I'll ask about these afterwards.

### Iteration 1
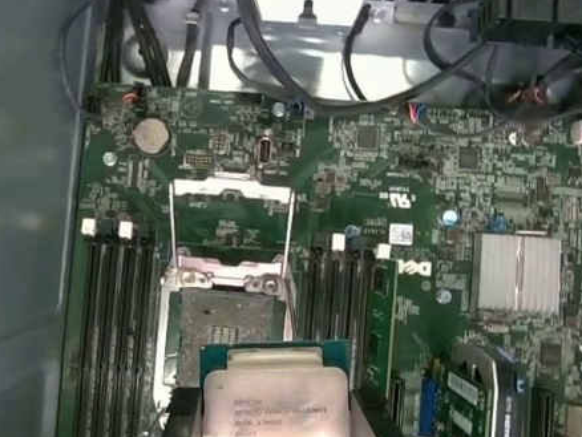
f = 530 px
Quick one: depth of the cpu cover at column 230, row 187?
Its depth is about 29.7cm.

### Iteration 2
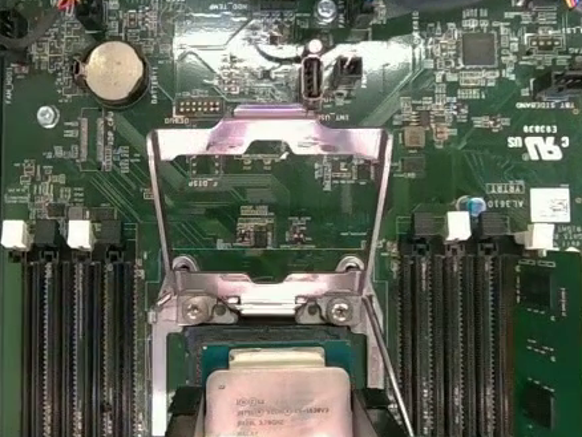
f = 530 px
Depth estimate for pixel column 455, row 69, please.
That's 18.1cm.
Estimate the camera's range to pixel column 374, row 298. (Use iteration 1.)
Close to 28.7cm.
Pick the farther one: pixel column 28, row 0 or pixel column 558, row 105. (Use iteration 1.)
Pixel column 558, row 105 is the more distant one.
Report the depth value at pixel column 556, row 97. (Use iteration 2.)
18.2cm, roughly.
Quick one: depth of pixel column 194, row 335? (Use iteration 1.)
It's 29.0cm away.
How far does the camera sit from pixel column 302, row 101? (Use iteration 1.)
It's roughly 27.6cm from the lens.
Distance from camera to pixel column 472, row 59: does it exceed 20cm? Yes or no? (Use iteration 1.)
yes
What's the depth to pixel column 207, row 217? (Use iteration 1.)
Approximately 29.7cm.
